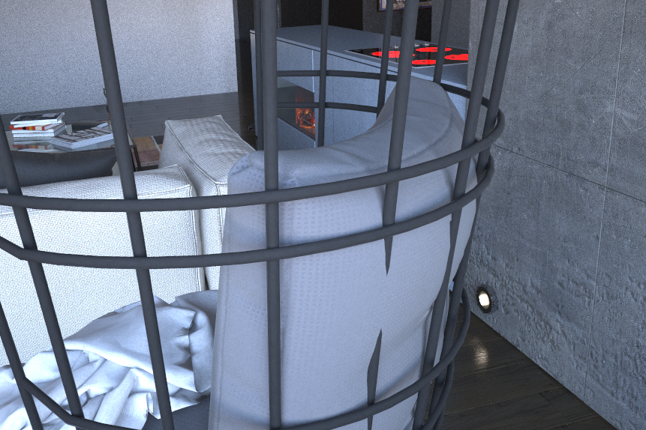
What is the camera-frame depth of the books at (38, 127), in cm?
394.9
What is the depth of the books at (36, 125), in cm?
392.0
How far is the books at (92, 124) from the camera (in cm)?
404.2
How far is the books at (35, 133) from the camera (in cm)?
395.5
